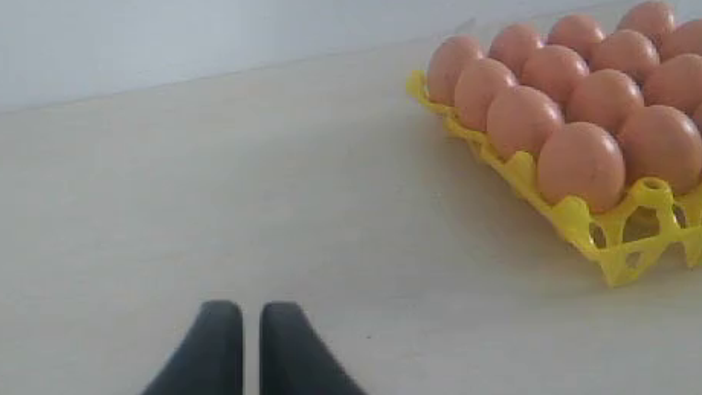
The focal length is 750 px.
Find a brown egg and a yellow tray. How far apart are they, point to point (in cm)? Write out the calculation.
Brown egg: at (661, 144), depth ≈ 37.6 cm
Yellow tray: at (627, 238), depth ≈ 37.9 cm
Offset across the image ≈ 4.9 cm
Depth offset = 37.9 - 37.6 = 0.3 cm
Distance = √(offset across the image² + depth offset²) = √(4.9² + 0.3²) = 4.9 cm
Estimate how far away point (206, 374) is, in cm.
9.1
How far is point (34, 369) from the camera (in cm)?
38.9
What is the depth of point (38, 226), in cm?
50.4
